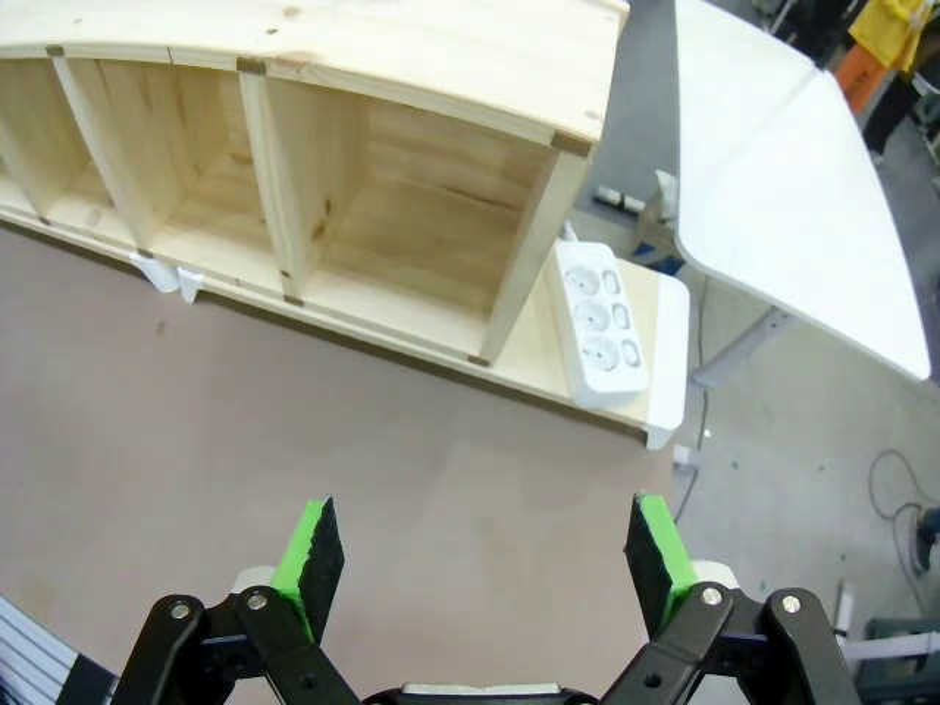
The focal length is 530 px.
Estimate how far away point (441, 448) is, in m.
0.523
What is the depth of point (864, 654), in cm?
120.7
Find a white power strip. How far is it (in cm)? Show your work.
Location: (602, 351)
Endpoints: (557, 330), (631, 314)
Span in pixels = sqrt((631 - 557)^2 + (330 - 314)^2) = 76 px
Actual span: about 7.9 cm
Depth = focal length * actual span / span in pixels = 530 * 7.9 / 76 = 55.1 cm
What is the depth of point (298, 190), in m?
0.400
